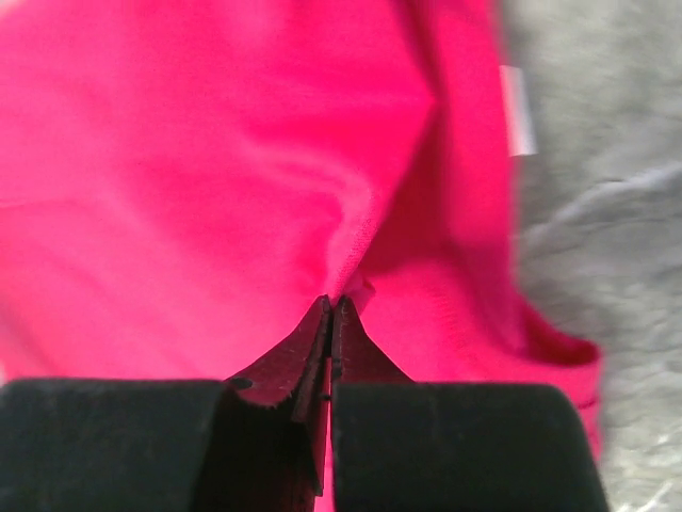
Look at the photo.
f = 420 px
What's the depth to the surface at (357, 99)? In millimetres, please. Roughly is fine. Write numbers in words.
one hundred forty-seven millimetres

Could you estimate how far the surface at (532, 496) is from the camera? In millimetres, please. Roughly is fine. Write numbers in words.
twenty-nine millimetres

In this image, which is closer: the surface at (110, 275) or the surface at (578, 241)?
the surface at (578, 241)

